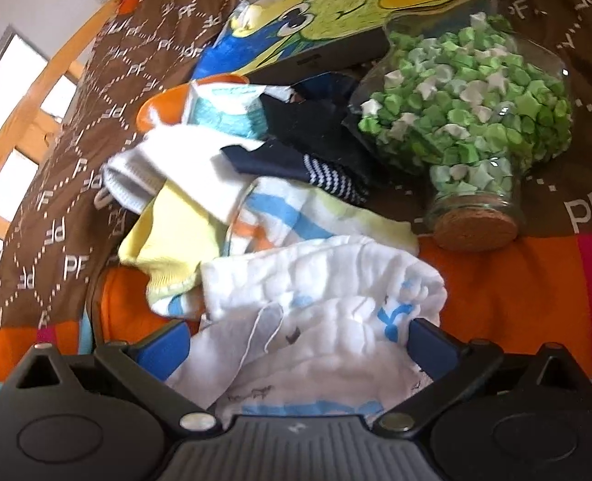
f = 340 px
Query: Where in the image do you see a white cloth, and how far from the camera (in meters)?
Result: <317, 313>, 0.137m
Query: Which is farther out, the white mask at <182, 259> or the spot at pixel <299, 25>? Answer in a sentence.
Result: This image doesn't seem to have a white mask in it.
